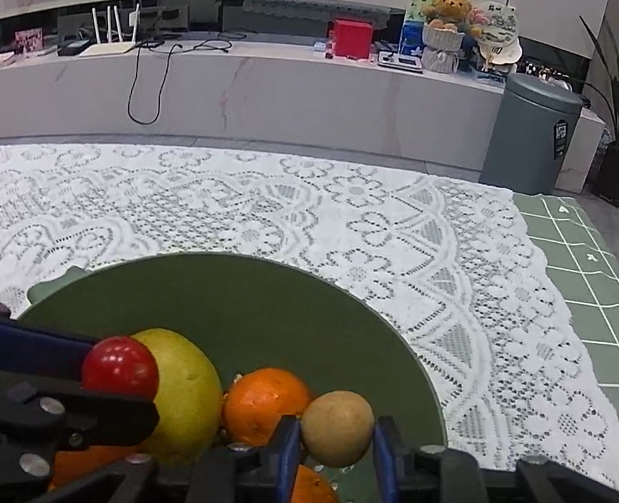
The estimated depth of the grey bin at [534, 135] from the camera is 49.3 in.
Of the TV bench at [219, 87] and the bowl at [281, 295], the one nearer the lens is the bowl.
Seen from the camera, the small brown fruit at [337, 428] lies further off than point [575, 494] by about 2.7 in.
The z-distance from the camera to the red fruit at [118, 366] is 5.8 in.
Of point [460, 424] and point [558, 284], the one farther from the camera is point [558, 284].
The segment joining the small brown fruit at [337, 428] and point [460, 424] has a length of 6.1 in.
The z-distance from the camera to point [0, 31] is 66.5 in.
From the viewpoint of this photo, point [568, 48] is 59.6 in away.
